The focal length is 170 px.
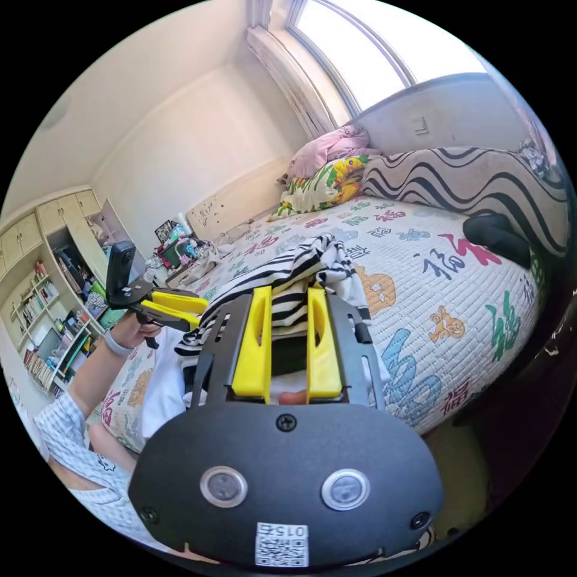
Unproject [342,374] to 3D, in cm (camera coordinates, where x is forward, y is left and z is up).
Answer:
(6.3, -2.3, -3.4)

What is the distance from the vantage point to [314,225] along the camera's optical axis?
70.7 centimetres

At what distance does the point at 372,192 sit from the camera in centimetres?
66.9

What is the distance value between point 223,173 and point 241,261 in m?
1.623

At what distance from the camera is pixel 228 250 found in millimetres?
1094

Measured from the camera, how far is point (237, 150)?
151.3 cm

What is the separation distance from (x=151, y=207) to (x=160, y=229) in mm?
352

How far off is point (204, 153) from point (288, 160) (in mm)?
1011

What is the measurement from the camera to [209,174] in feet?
5.314

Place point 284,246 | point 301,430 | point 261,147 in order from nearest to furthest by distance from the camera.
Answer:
point 301,430, point 284,246, point 261,147

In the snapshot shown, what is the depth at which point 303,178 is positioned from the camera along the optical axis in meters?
1.065

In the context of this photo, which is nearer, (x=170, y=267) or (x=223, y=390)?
(x=223, y=390)

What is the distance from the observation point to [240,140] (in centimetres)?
145.4

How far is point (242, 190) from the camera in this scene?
1754 millimetres

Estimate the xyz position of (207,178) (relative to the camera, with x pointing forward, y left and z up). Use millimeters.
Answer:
(1642, 959, 1354)

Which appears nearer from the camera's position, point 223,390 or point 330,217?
point 223,390

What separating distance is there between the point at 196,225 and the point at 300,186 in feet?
4.895

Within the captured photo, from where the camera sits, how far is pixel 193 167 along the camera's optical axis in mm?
1548

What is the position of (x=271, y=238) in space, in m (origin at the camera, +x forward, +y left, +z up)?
(0.832, 0.075, 0.263)

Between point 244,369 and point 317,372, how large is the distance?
3.0 centimetres

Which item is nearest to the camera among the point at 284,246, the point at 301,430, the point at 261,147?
the point at 301,430

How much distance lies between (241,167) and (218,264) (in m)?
1.425
